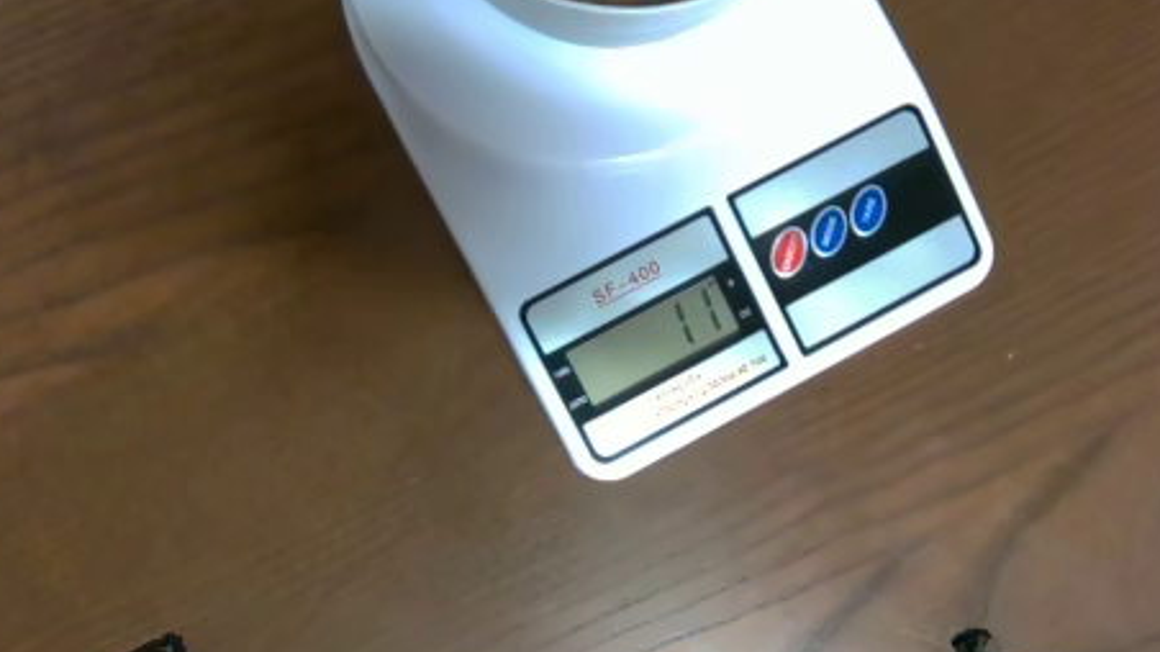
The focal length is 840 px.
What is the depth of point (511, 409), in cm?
27.2
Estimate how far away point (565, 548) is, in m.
0.272
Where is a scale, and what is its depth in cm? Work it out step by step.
Pixel: (630, 175)
Edges: (450, 228), (876, 2)
Apparent span = √((876 - 450)² + (228 - 2)²) = 482 px
Real span ≈ 15.1 cm
Distance = focal length · real span / apparent span = 840 · 15.1 / 482 = 26.3 cm
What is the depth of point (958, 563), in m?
0.278
